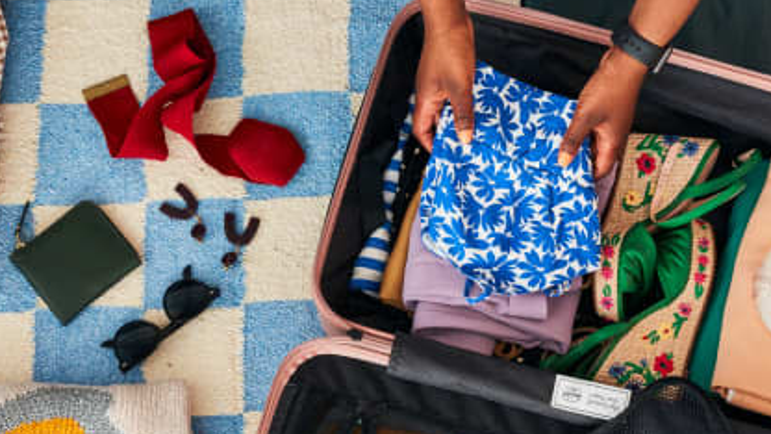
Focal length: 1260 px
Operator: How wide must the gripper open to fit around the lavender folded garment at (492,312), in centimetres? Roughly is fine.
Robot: Roughly 18 centimetres
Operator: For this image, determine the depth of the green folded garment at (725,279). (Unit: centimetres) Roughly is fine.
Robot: Roughly 133 centimetres
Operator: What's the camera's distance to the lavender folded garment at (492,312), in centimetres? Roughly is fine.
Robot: Roughly 128 centimetres
